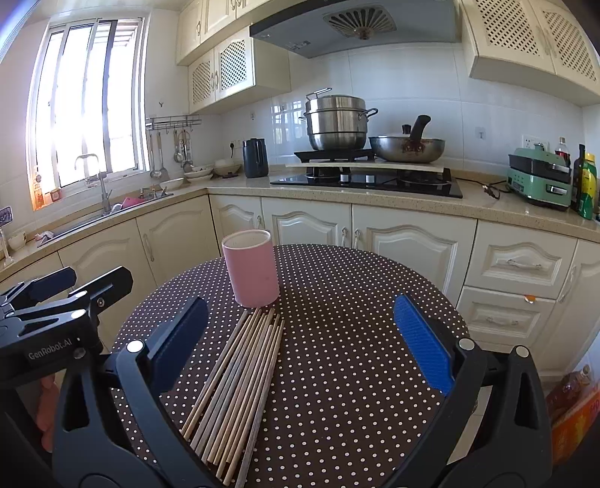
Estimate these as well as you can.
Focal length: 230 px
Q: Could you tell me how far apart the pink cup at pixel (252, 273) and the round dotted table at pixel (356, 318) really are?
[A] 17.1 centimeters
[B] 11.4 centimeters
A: A
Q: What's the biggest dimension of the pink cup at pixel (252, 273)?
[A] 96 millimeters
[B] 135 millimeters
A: B
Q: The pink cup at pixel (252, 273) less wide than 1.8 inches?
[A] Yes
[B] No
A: B
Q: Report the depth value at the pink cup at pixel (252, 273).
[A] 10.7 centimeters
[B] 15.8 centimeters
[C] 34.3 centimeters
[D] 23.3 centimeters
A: C
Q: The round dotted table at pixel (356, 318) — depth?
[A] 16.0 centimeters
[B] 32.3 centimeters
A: B
